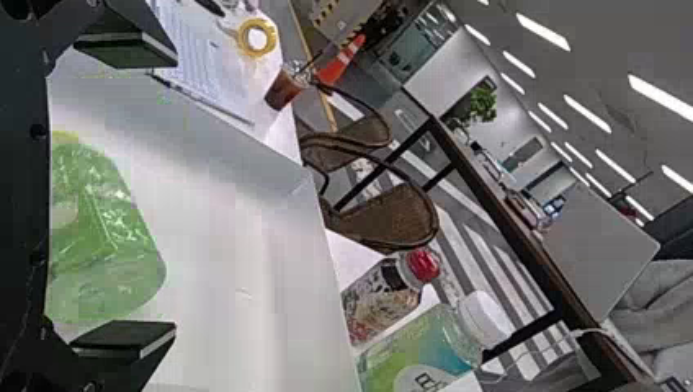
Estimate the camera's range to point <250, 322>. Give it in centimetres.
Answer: Somewhere near 32.7 cm.
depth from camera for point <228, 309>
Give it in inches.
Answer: Maybe 12.6 in.
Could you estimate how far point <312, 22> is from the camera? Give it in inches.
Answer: 302.3 in or so.
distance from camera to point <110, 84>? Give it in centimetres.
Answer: Close to 32.9 cm.
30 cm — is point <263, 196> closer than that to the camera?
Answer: No.
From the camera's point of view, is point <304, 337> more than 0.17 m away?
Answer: Yes.
